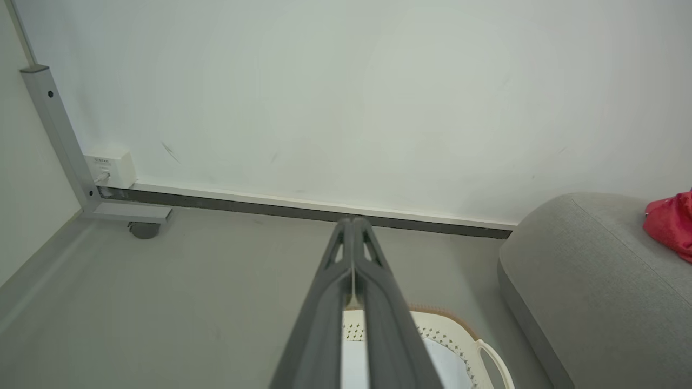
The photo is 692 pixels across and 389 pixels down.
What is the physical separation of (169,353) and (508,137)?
3.005ft

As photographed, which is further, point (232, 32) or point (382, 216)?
point (382, 216)

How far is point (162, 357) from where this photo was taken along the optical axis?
461 mm

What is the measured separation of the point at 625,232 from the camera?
1.443ft

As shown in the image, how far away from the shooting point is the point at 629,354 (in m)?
0.37

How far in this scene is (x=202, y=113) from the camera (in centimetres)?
61.5

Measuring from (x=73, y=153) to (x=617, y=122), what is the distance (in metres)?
1.32

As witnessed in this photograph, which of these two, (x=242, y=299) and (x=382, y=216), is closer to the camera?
(x=242, y=299)

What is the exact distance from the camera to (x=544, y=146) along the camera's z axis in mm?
716

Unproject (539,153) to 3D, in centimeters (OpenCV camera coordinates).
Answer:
(54.5, -15.2, 72.8)

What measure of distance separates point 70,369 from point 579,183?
1312 millimetres

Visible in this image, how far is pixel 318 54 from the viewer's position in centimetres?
55.8

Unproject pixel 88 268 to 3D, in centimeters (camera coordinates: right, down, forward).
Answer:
(-57.3, 13.8, 55.7)

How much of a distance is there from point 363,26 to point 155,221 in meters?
0.64

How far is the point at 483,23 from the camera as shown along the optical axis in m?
0.54

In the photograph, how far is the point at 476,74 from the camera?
597mm

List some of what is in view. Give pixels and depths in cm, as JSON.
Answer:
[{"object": "cream basket", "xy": [459, 337], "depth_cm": 46.2}, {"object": "grey seat", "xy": [584, 281], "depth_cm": 45.3}]

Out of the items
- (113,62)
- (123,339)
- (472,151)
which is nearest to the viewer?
(123,339)
